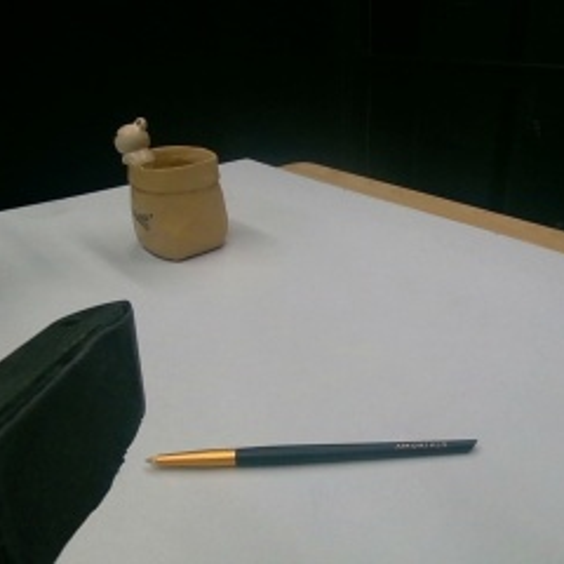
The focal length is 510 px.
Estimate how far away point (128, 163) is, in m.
0.409
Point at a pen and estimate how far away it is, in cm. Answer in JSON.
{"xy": [283, 454], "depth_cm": 22.6}
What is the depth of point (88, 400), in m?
0.070
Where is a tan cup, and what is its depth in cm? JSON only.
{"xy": [179, 203], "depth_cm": 40.0}
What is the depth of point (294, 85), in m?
1.319
